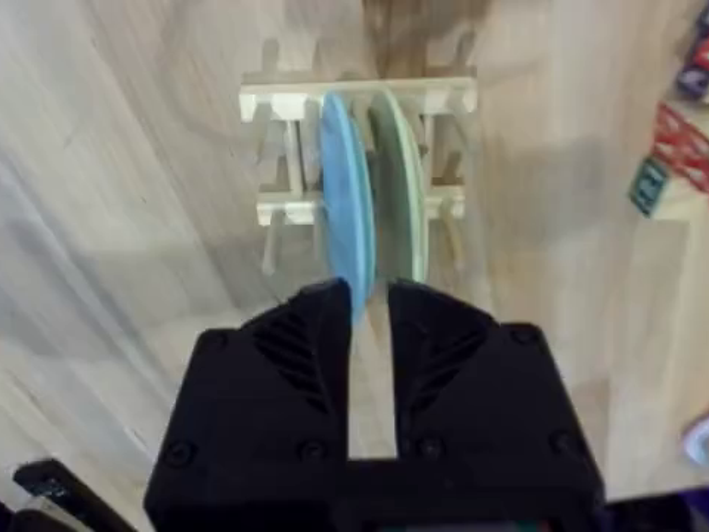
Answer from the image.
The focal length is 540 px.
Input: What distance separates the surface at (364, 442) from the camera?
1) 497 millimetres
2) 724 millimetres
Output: 1
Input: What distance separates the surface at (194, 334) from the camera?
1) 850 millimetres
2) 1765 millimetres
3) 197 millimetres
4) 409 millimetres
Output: 4
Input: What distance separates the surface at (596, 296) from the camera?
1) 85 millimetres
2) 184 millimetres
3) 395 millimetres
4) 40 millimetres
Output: 3
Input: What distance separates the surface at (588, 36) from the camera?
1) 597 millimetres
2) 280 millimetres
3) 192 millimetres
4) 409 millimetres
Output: 2
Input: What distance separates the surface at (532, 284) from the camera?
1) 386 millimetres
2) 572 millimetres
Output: 1
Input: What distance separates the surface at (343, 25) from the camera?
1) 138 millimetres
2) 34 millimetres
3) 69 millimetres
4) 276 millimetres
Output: 4
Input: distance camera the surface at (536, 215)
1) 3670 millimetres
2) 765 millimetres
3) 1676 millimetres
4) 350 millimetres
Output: 4
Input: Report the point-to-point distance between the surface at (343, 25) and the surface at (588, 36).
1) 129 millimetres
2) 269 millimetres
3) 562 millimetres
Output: 1
